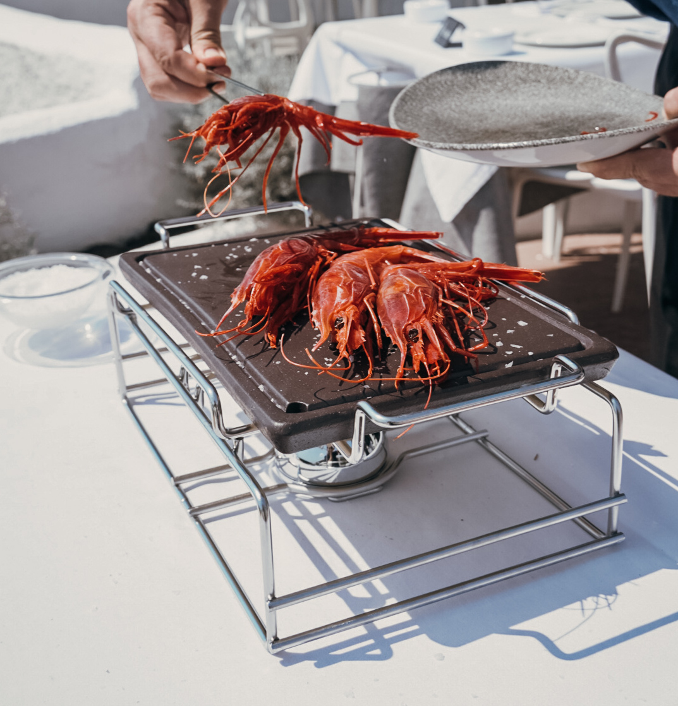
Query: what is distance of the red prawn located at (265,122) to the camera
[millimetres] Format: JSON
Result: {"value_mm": 901}
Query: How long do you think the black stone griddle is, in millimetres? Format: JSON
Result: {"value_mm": 344}
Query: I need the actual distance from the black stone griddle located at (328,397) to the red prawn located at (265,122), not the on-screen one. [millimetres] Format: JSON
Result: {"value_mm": 293}
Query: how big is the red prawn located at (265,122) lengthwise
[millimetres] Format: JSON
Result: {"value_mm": 199}
